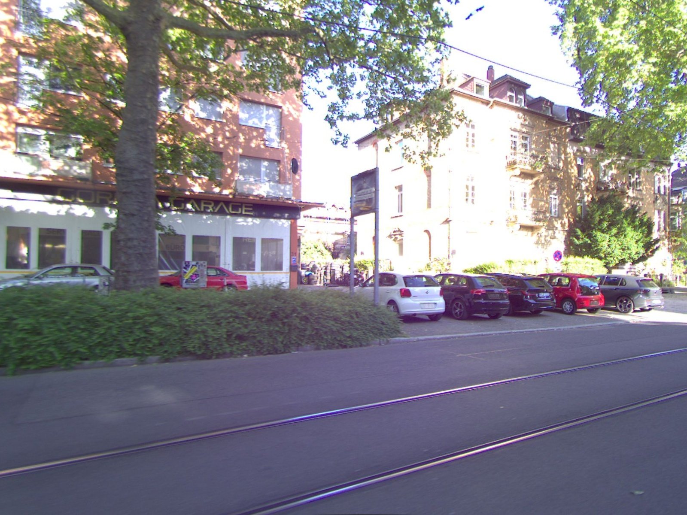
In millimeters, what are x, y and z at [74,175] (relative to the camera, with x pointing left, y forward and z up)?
(10905, 17925, 3196)

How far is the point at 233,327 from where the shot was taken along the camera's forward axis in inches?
320

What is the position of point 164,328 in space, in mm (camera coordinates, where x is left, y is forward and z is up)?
(3094, 7533, -1192)

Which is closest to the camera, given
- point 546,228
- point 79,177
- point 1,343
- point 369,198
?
point 1,343

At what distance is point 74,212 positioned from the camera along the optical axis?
18825 millimetres

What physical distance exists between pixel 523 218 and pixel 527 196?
2.88 metres

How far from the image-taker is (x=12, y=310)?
23.0ft

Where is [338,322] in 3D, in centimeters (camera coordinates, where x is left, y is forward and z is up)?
(11, 908, -134)

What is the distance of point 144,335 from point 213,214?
1475 cm

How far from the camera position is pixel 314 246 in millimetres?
45327

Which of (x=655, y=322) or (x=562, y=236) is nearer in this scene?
(x=655, y=322)

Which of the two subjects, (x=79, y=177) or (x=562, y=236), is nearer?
(x=79, y=177)

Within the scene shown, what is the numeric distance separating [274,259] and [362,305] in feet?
53.8

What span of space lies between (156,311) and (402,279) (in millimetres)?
6568

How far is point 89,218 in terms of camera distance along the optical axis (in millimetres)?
19096

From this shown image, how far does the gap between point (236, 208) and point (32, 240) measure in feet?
27.5

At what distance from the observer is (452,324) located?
37.4ft

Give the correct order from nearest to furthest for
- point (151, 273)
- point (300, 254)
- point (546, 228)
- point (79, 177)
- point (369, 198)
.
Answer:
point (151, 273)
point (369, 198)
point (79, 177)
point (546, 228)
point (300, 254)

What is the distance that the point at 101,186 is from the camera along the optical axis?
19.1m

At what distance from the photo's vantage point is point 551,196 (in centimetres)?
3398

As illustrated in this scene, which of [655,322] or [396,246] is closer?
[655,322]

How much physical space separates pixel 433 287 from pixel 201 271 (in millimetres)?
9777

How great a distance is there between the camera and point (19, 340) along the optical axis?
261 inches
